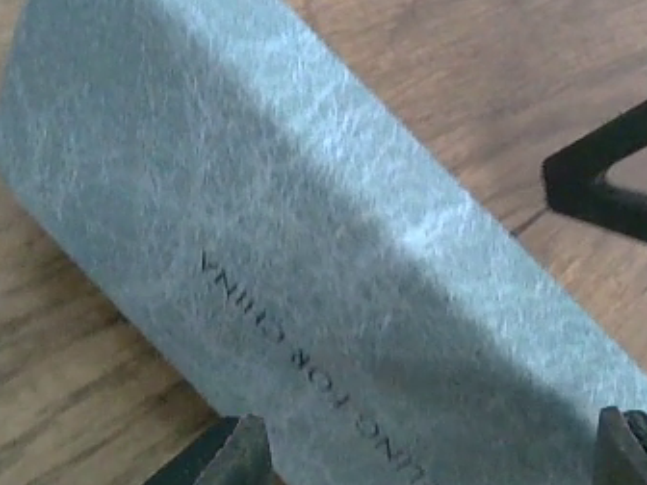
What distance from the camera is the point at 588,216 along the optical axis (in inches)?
7.42

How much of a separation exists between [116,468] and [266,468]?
6.7 cm

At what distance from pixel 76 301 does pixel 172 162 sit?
0.059 metres

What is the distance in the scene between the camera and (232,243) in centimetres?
12.1

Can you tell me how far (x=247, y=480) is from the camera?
88 mm

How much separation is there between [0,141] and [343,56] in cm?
10.7

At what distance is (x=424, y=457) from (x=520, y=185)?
12.8 centimetres

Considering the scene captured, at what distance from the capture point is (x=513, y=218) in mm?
222

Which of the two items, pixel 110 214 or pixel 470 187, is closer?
pixel 110 214

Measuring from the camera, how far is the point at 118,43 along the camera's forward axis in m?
0.112

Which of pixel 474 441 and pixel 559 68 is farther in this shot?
pixel 559 68

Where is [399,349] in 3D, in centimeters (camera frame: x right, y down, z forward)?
(1.1, 1.6, 11.2)

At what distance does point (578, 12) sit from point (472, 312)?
0.219 m

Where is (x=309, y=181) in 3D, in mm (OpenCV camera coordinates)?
(-2, -8, 105)

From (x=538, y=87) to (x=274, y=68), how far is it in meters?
0.170

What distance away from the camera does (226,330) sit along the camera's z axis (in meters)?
0.135

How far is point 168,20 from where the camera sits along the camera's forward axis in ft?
0.344

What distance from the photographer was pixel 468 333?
10.3cm

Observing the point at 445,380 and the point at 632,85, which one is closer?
the point at 445,380

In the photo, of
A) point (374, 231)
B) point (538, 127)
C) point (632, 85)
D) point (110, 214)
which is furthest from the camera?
point (632, 85)

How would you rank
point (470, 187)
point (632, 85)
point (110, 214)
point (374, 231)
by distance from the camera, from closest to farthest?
point (374, 231), point (110, 214), point (470, 187), point (632, 85)

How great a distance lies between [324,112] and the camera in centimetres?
10.6

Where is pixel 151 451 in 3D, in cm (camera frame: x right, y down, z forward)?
(-3.3, 4.1, 15.9)
